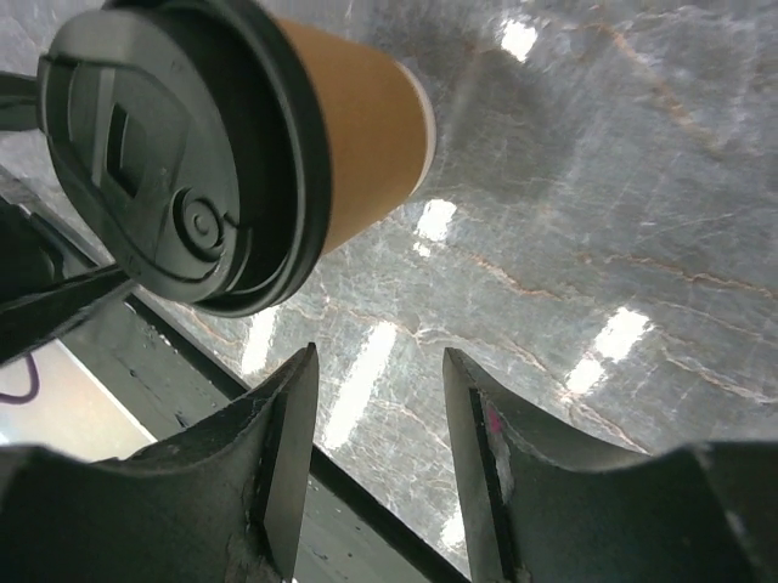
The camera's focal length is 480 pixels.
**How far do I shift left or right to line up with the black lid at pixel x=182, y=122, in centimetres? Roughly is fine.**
4 to the left

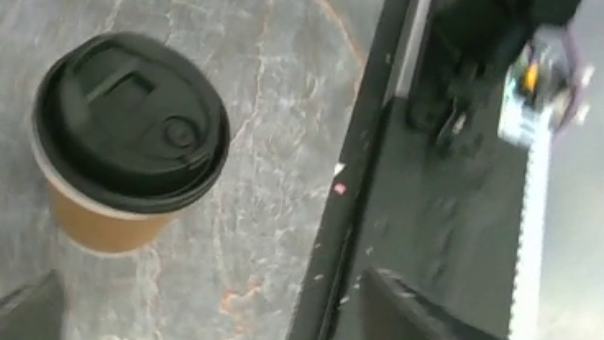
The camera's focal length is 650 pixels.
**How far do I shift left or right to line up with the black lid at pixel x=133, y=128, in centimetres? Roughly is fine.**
3 to the left

